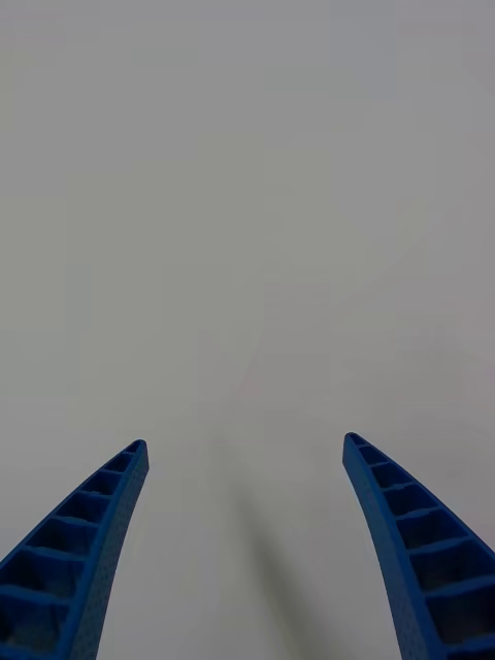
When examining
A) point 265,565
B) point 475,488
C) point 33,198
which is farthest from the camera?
point 33,198

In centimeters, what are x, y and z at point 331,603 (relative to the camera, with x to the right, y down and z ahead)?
(4.1, 13.3, 19.4)

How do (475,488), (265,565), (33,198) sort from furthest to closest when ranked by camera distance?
1. (33,198)
2. (265,565)
3. (475,488)

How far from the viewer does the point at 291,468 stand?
7.85 inches

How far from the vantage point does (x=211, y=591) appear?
0.681 ft

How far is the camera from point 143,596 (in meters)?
0.216

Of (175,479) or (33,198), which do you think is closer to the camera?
(175,479)

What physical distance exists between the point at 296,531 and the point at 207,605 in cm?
6.3

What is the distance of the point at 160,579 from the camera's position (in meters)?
0.214

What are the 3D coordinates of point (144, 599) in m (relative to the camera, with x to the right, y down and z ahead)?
(-0.054, 0.145, 0.215)

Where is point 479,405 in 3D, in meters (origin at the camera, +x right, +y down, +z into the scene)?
(0.105, 0.034, 0.182)

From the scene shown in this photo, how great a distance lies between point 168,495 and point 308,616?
0.090m

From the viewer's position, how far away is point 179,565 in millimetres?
212

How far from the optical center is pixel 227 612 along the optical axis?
0.205 meters

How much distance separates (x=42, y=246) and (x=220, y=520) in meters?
0.183

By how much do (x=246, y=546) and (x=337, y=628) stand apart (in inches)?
2.22

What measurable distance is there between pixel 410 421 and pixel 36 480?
0.205 meters

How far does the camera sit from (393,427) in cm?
19.0

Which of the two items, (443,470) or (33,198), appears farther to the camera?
(33,198)

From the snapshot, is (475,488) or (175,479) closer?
(475,488)

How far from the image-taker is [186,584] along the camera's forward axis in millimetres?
211

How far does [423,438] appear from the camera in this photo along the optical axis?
0.186 metres

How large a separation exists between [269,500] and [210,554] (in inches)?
1.72
